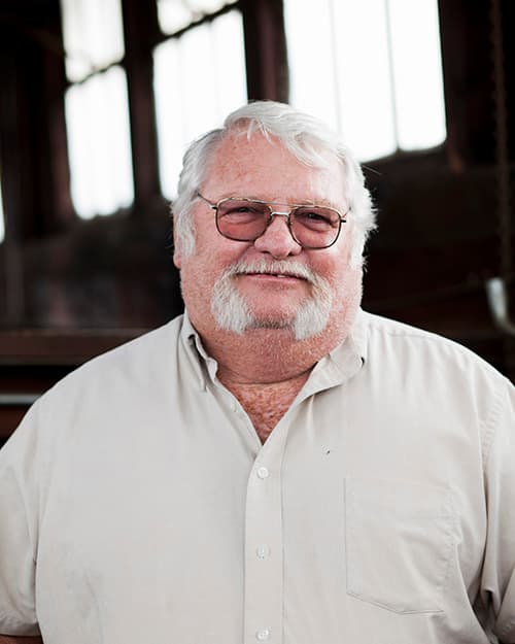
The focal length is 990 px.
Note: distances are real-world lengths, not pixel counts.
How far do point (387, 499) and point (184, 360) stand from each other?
0.47 m

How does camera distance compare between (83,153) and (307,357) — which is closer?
(307,357)

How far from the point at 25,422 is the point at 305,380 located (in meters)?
0.53

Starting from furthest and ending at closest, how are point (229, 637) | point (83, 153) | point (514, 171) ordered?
1. point (83, 153)
2. point (514, 171)
3. point (229, 637)

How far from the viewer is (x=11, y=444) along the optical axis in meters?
1.83

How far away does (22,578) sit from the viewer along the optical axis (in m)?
1.80

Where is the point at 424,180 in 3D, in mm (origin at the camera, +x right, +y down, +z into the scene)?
(1089, -918, 6418)

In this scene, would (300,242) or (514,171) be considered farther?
(514,171)

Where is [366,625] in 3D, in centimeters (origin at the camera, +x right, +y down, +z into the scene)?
(18, 51, 165)

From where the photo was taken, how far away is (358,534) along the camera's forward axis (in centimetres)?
169

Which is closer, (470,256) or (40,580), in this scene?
(40,580)

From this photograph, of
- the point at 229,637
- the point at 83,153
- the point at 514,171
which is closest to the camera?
the point at 229,637

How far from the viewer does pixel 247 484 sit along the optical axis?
172 cm

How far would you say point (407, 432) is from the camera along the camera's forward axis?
175 cm

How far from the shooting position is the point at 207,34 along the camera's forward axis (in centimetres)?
898

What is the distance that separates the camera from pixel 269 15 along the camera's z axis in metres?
7.96

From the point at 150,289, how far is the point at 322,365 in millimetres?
7989

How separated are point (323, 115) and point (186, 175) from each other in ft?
18.0

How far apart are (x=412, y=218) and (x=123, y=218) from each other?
14.0ft

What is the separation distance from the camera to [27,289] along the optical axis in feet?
38.1

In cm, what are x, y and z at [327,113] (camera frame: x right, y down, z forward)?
(51, -151, 718)

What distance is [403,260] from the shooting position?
6.72 metres

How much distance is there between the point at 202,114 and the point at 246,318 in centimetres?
761
